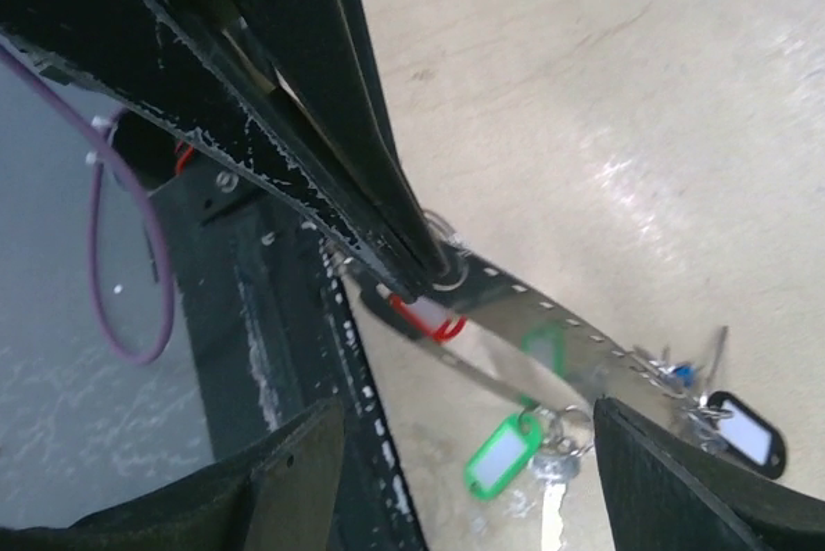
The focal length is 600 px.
Does nudging the green tag located at (501, 460) toward the left edge of the picture mean closing in on the dark key tag located at (753, 439) sideways?
No.
If the green tag located at (501, 460) were moved halfway toward the dark key tag located at (753, 439), would it then be left of the dark key tag located at (753, 439) in the camera's view?
Yes.
